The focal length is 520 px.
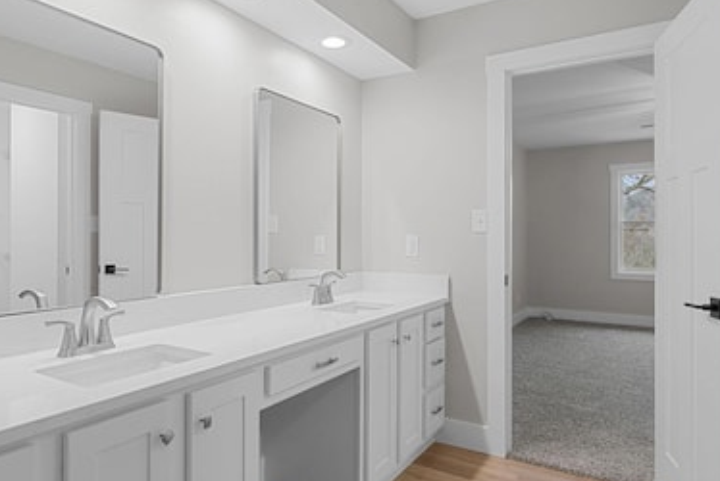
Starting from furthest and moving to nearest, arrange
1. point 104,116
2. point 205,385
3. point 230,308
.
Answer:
point 230,308, point 104,116, point 205,385

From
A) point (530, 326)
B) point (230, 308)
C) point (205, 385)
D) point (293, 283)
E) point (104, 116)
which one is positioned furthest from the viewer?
point (530, 326)

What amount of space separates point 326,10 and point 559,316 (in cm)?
610

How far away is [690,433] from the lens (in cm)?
196

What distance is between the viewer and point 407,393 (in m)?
2.44

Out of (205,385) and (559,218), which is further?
(559,218)

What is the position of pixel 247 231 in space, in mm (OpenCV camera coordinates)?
(-504, -39, 2303)

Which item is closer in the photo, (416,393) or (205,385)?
(205,385)

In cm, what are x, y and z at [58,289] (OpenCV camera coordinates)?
(-93, 15, 158)

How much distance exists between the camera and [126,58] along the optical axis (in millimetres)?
1734

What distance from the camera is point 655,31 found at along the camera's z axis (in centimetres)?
239

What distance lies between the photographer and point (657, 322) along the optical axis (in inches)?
92.2

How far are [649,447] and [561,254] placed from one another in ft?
15.3

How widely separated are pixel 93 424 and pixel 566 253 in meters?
6.98

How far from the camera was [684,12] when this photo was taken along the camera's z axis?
6.53 feet

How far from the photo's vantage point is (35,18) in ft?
4.90

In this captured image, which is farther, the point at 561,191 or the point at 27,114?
the point at 561,191

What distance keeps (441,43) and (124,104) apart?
6.06ft

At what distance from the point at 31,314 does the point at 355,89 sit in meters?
2.17

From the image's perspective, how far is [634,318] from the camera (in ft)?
21.7

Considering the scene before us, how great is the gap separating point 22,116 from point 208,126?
2.38ft

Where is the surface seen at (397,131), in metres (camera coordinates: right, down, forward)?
(0.21, -0.64, 3.07)

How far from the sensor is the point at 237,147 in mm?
2234
